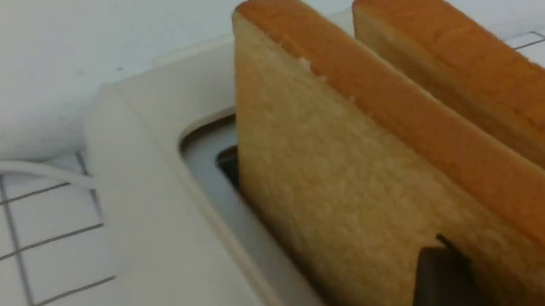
- is the camera less than 0.1 m away from the spot at (x=69, y=10)
True or false?
- false
- Would you say the spot at (x=15, y=189) is behind the spot at (x=502, y=252), depth-wise, from the camera's view? True or false?
- true
- The spot at (x=61, y=157) — depth? A rough figure will do. Use a full sentence.
- The depth of the spot at (x=61, y=157) is 0.38 m.
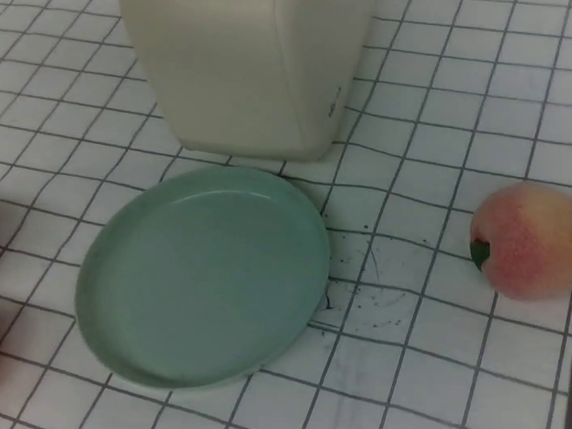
- is the camera less than 0.7 m away from the spot at (x=373, y=350)
True or false?
- true
- Would you say the spot at (x=529, y=407) is behind the spot at (x=422, y=169), depth-wise, from the camera's view? True or false?
- false
- The spot at (x=99, y=132) — depth? A rough figure will do. Use a full sentence.
- The depth of the spot at (x=99, y=132) is 0.68 m.
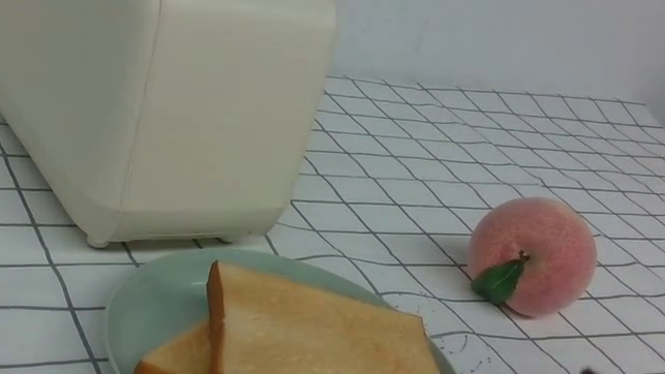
- is the camera less than 0.3 m away from the spot at (x=474, y=330)
True or false?
- false
- Would you say the spot at (x=236, y=284) is behind the spot at (x=595, y=35), depth-wise, from the camera's view? True or false?
- false
- The spot at (x=544, y=31) — depth? A rough figure will do. Use a full sentence.
- The depth of the spot at (x=544, y=31) is 1.00 m.
